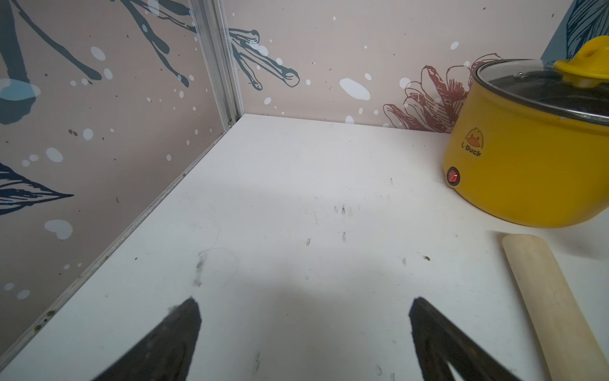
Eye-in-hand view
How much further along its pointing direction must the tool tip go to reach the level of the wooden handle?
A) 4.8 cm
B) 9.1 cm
B)
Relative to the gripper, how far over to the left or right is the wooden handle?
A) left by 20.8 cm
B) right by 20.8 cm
B)
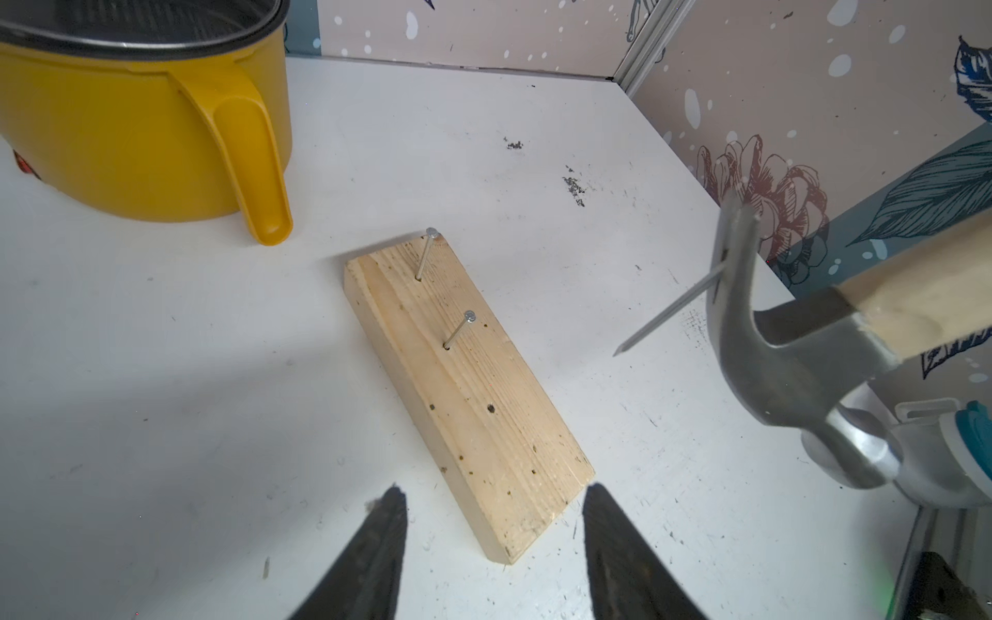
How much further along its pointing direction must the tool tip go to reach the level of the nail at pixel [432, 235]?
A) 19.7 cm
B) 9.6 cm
A)
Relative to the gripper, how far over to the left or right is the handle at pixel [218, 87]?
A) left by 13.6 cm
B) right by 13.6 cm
A)
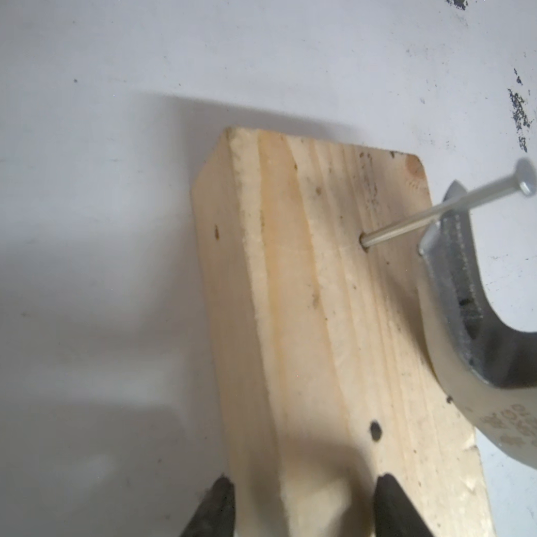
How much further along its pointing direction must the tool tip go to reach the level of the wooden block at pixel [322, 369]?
1.3 cm
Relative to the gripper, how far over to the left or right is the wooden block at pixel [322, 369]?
Right by 0.6 cm
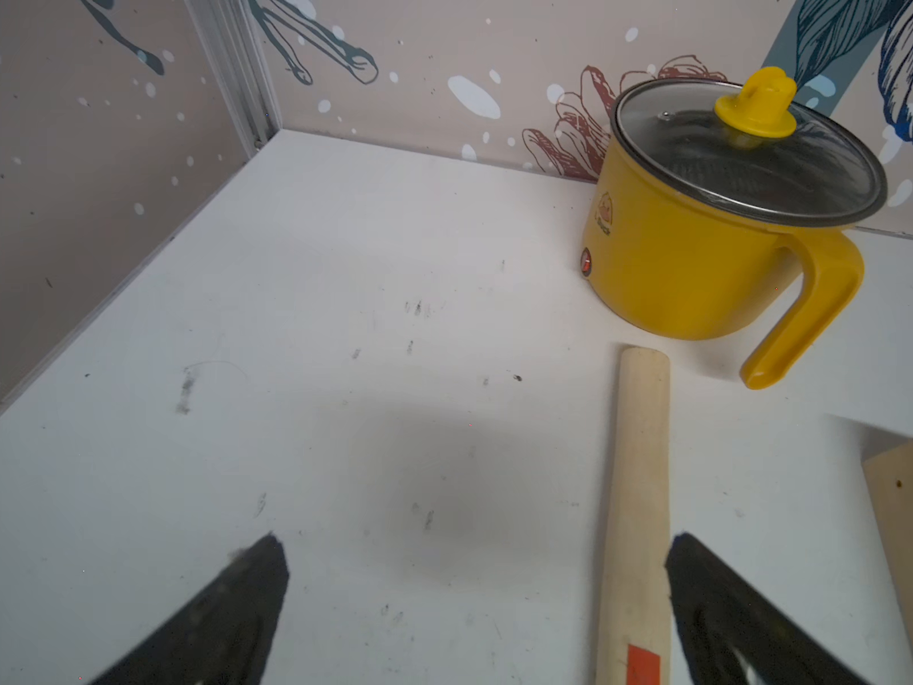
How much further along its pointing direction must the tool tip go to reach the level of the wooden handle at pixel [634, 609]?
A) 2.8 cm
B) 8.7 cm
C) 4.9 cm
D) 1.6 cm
C)
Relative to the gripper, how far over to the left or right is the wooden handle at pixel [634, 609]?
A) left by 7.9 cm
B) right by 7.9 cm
B)
